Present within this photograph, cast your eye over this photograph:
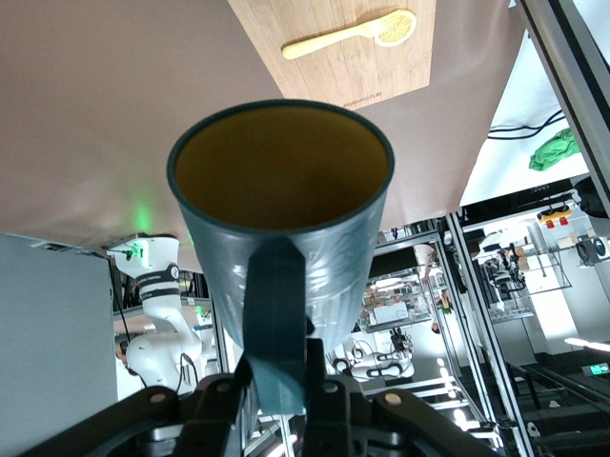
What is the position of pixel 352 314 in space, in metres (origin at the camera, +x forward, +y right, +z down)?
(0.152, 0.018, 0.034)

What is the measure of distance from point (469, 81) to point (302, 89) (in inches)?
13.04

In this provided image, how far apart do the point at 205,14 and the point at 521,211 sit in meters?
2.06

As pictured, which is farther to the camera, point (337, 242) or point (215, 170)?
point (215, 170)

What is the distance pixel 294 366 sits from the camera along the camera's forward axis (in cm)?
10.7

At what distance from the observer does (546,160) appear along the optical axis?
3.696 ft

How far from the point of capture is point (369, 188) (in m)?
0.16

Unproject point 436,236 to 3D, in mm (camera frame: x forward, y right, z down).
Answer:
(2136, 742, 23)

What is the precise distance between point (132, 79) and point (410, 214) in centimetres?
121.5

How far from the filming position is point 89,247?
1.10 metres

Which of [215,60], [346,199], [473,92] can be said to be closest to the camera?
[346,199]

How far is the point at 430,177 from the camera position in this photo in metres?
1.15

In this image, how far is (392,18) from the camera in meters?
0.47

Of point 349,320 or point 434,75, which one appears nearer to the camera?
point 349,320

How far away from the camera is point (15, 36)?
41.6 cm

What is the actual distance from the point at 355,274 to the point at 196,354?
3.566 feet

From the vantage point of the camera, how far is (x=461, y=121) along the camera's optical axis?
2.740ft
